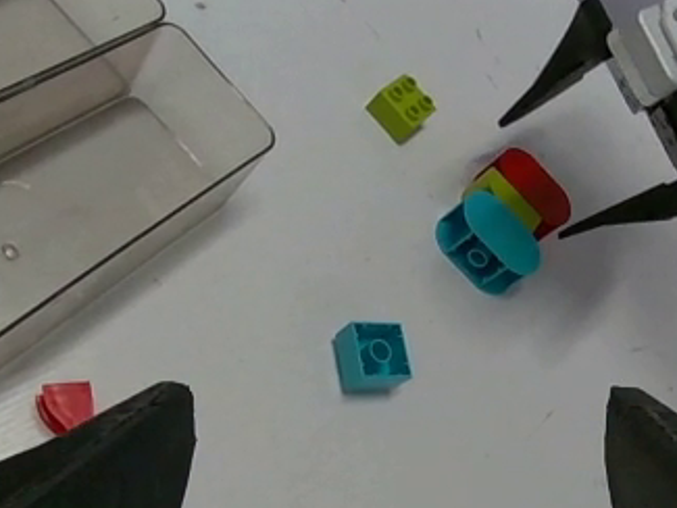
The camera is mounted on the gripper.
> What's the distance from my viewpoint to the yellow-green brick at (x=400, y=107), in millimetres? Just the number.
523
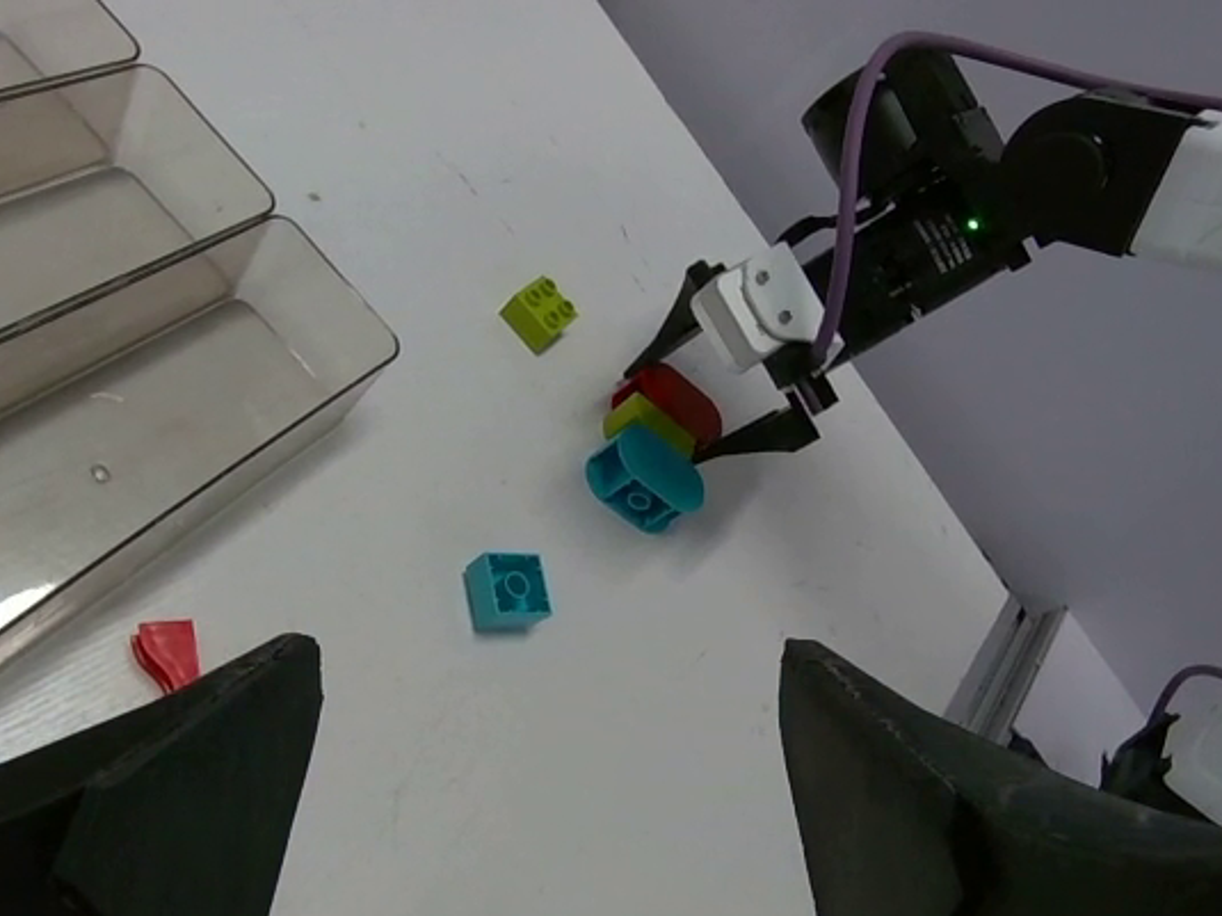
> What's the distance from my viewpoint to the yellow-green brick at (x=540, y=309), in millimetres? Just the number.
515
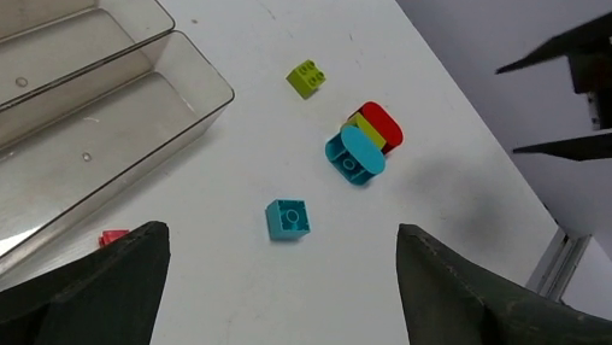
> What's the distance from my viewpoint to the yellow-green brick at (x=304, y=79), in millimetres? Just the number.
531
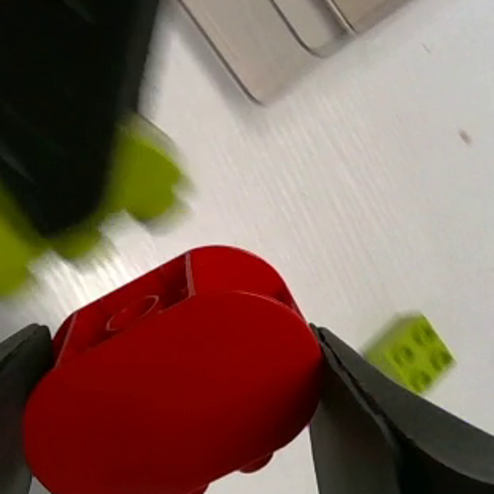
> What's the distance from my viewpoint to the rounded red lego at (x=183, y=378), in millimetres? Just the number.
122
